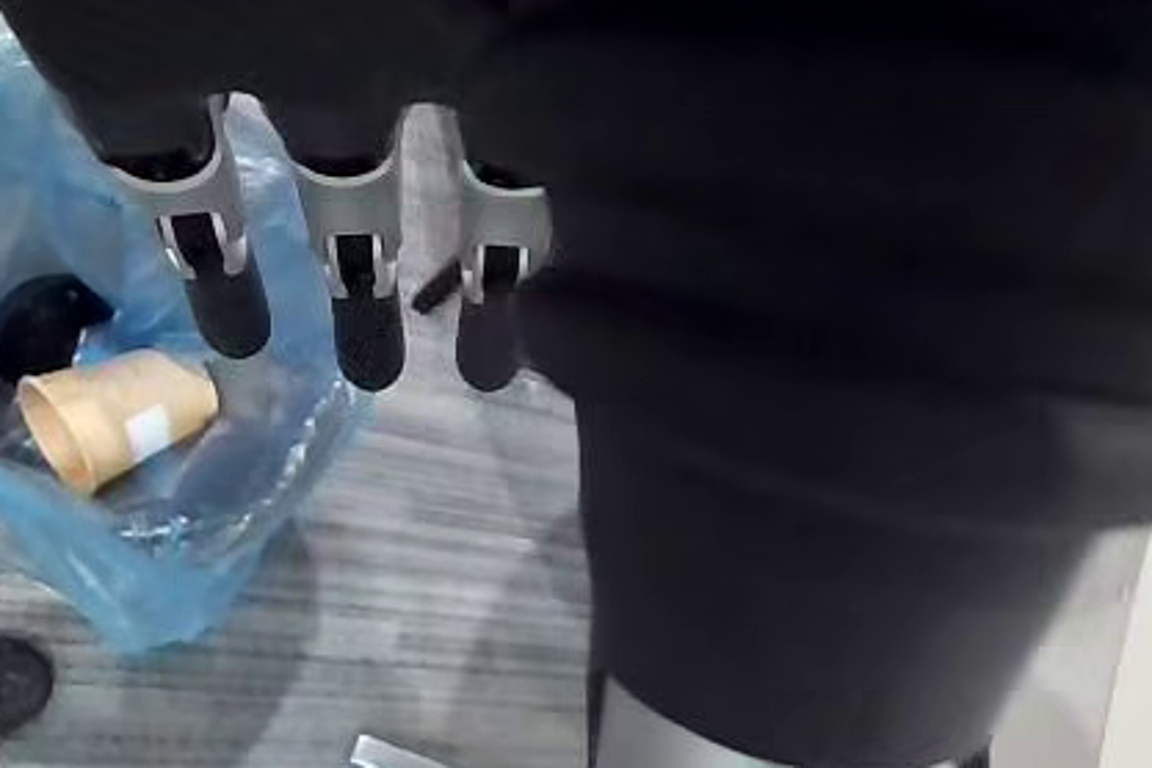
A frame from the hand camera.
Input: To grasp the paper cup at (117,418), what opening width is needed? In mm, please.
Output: 65
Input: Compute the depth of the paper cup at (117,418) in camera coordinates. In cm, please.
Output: 53.2
